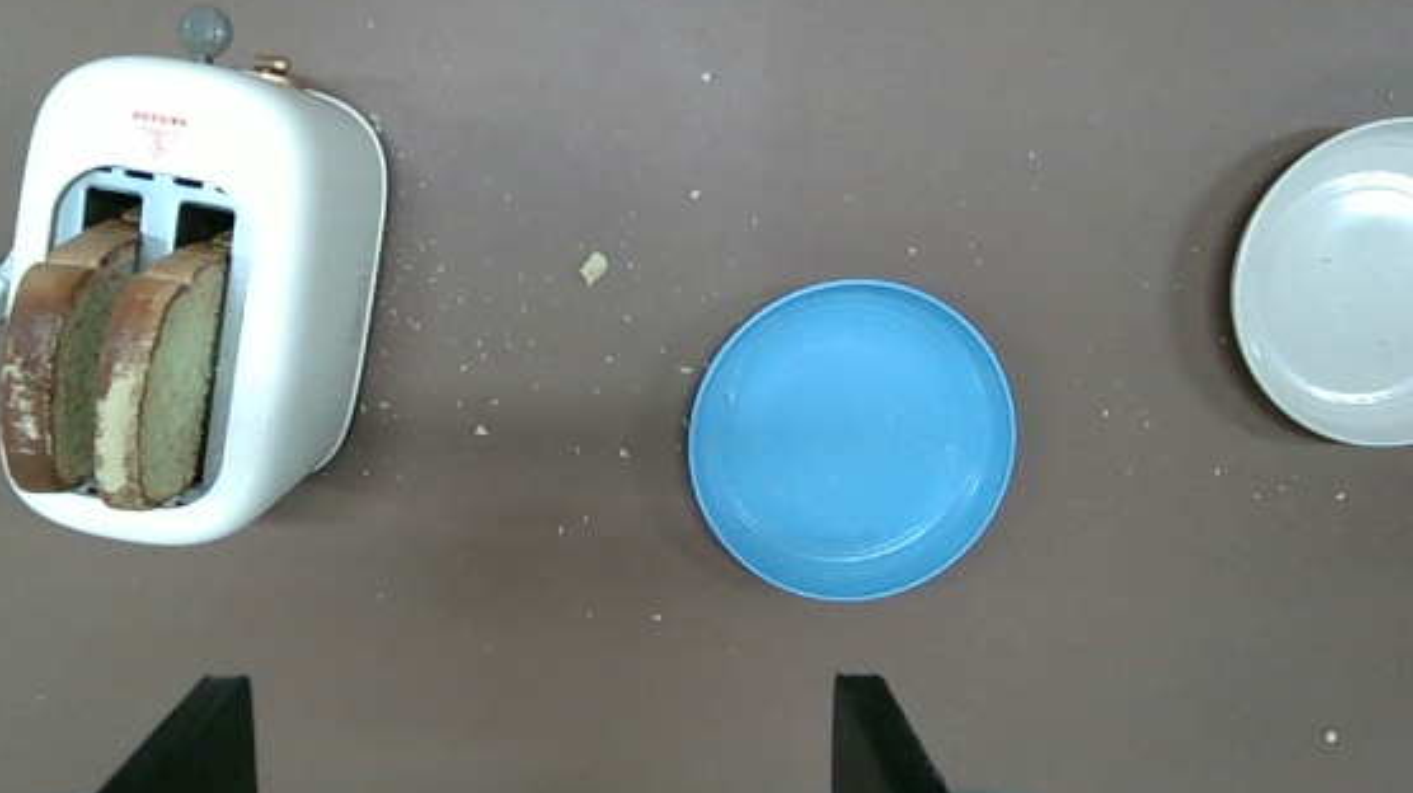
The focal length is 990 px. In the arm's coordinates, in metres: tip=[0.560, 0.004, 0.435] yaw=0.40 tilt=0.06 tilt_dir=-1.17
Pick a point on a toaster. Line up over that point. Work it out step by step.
Toaster: pixel (202, 148)
Spot straight below the gripper: (592, 318)
Offset right in the image ≈ -0.166 m
Offset up in the image ≈ 0.101 m
Image right, in the arm's axes = (cos(yaw), sin(yaw)) = (cos(0.40), sin(0.40)) = (0.921, 0.389)
Image up, in the arm's axes = (-sin(yaw), cos(yaw)) = (-0.389, 0.921)
Move = offset right * image right + offset up * image up = -0.166 * (0.921, 0.389) + 0.101 * (-0.389, 0.921) = (-0.192, 0.028) m
Target = tip + move = (0.560, 0.004) + (-0.192, 0.028) = (0.368, 0.032) m
Distance to move = sqrt((-0.192)^2 + 0.028^2) = 0.194 m
Already lined up (within 0.02 m)? 0.194 >= 0.02, so no
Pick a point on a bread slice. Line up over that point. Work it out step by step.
Bread slice: pixel (67, 298)
Spot straight below the gripper: (592, 318)
Offset right in the image ≈ -0.202 m
Offset up in the image ≈ 0.043 m
Image right, in the arm's axes = (cos(yaw), sin(yaw)) = (cos(0.40), sin(0.40)) = (0.921, 0.389)
Image up, in the arm's axes = (-sin(yaw), cos(yaw)) = (-0.389, 0.921)
Move = offset right * image right + offset up * image up = -0.202 * (0.921, 0.389) + 0.043 * (-0.389, 0.921) = (-0.203, -0.039) m
Target = tip + move = (0.560, 0.004) + (-0.203, -0.039) = (0.357, -0.035) m
Distance to move = sqrt((-0.203)^2 + (-0.039)^2) = 0.207 m
Already lined up (within 0.02 m)? 0.207 >= 0.02, so no
